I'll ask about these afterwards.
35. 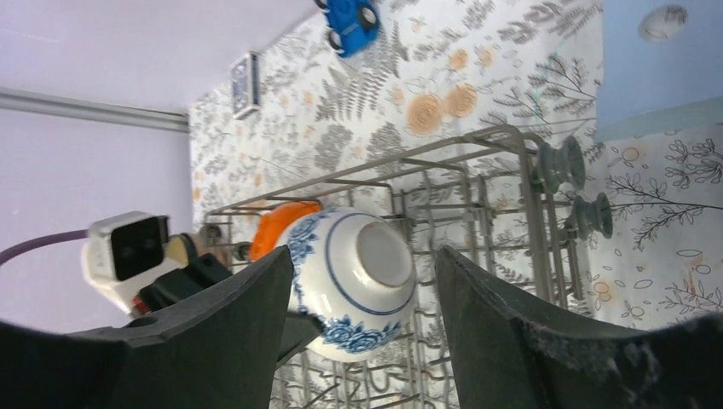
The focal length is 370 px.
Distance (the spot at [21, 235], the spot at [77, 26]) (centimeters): 38.2
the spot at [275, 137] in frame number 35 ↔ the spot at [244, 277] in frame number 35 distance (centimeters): 46.7
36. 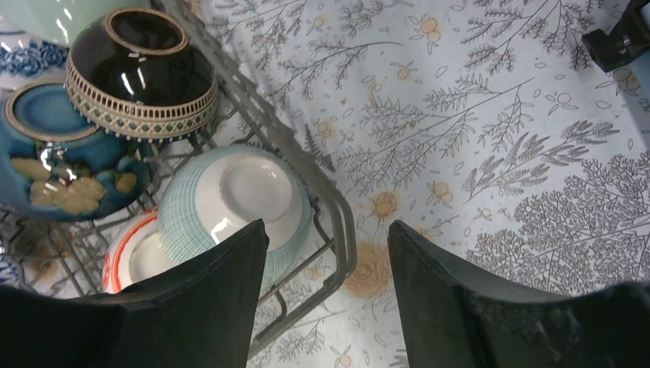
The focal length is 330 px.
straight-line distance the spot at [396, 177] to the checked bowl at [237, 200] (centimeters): 12.9
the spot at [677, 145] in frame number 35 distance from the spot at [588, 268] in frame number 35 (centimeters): 9.6
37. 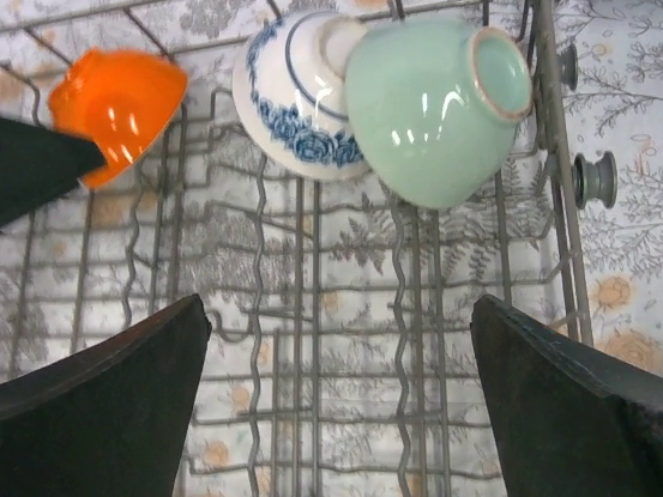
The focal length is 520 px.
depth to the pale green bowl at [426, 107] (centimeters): 26.9
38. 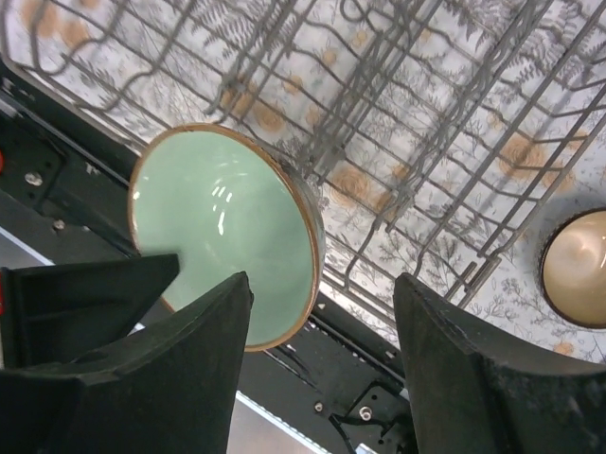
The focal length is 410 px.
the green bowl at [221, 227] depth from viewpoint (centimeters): 24.6
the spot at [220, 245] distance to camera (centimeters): 25.0
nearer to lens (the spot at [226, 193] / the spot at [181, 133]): spot at [181, 133]
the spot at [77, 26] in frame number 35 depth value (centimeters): 48.6
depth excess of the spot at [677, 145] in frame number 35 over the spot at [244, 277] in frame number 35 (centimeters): 12.0
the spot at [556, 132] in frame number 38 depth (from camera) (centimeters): 38.7
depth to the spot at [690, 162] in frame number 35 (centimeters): 22.3
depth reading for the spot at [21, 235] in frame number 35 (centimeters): 62.7
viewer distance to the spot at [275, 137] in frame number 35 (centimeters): 54.6
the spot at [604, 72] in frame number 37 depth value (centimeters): 34.8
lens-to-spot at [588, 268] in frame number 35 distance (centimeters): 26.1
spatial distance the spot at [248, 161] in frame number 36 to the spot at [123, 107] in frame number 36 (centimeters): 10.2
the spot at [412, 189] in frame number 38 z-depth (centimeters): 41.2
